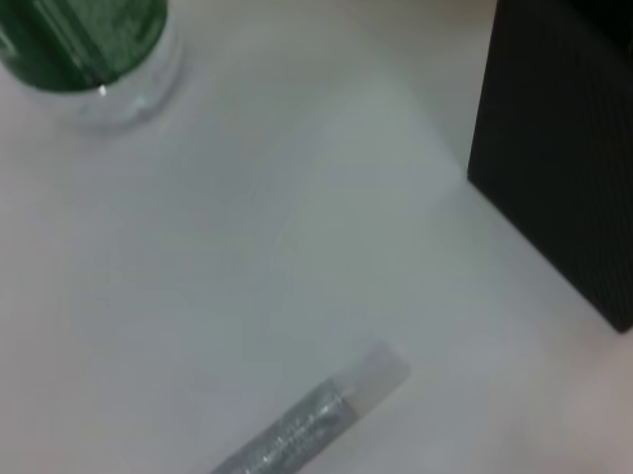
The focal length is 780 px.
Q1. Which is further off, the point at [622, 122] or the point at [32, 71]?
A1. The point at [32, 71].

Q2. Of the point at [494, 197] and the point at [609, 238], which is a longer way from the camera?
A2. The point at [494, 197].

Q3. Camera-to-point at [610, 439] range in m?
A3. 0.224 metres.

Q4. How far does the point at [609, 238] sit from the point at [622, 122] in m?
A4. 0.047 metres.

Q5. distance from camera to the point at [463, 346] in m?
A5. 0.239 metres.

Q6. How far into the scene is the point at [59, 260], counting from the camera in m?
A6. 0.266 metres.

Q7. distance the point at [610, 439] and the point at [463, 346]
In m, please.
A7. 0.049 metres.

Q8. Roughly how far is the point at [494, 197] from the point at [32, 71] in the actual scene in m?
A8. 0.150 metres.

